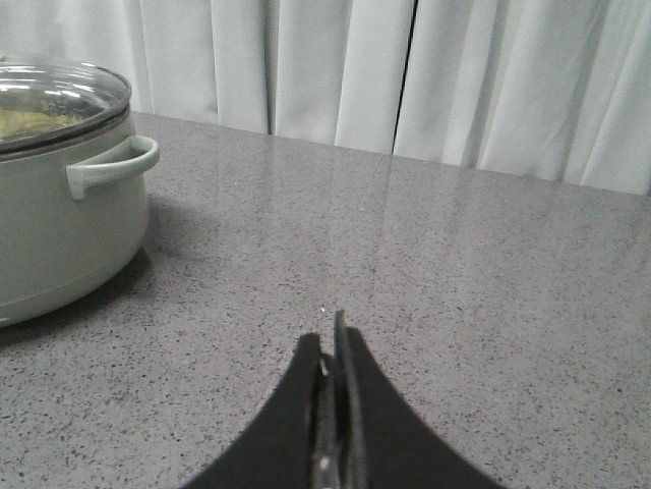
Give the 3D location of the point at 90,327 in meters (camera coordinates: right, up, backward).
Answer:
(-0.172, -0.070, -0.374)

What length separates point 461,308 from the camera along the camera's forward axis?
43.2 centimetres

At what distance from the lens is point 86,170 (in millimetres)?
332

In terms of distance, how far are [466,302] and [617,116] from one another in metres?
0.397

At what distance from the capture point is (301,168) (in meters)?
0.683

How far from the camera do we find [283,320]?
0.398m

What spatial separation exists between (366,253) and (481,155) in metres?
0.333

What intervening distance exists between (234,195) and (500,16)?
41.1cm

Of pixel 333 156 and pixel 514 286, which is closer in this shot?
pixel 514 286

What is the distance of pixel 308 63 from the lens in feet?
2.425

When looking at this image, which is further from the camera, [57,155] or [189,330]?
[189,330]

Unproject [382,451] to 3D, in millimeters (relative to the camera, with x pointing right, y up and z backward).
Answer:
(8, -30, -69)

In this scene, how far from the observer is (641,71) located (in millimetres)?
625

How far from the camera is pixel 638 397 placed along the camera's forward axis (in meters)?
0.357

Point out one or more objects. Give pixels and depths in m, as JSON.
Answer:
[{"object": "pot", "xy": [61, 203], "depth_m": 0.335}]

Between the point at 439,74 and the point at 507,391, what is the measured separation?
0.474 m

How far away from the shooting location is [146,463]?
0.283 metres

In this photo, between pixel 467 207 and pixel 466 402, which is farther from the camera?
pixel 467 207
